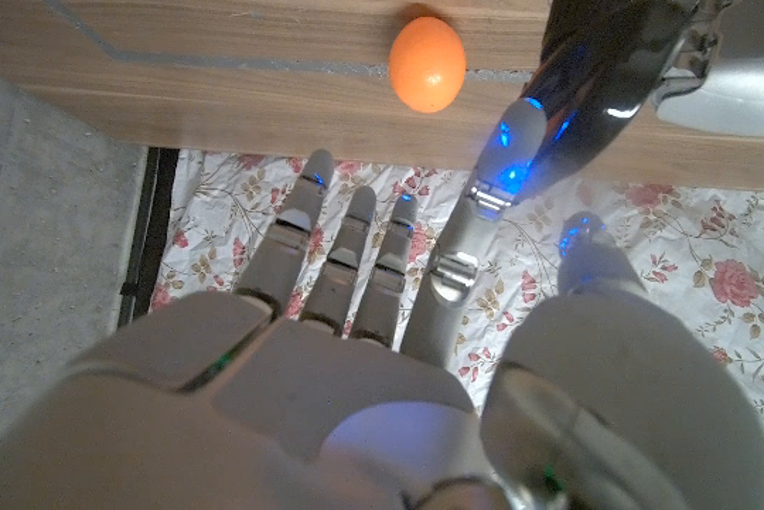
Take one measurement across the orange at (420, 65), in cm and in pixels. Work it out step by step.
True size: about 6.9 cm
Edge pixels: (389, 65), (464, 65)
Size in pixels = 464 - 389 = 75 px
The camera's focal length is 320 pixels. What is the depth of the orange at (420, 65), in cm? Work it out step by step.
Distance = focal length * true size / size in pixels = 320 * 6.9 / 75 = 29.4 cm
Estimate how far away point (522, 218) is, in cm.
59.6
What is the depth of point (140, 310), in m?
0.640
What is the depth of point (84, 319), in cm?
59.4
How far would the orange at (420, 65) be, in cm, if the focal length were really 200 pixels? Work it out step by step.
Distance = focal length * true size / size in pixels = 200 * 6.9 / 75 = 18.4 cm
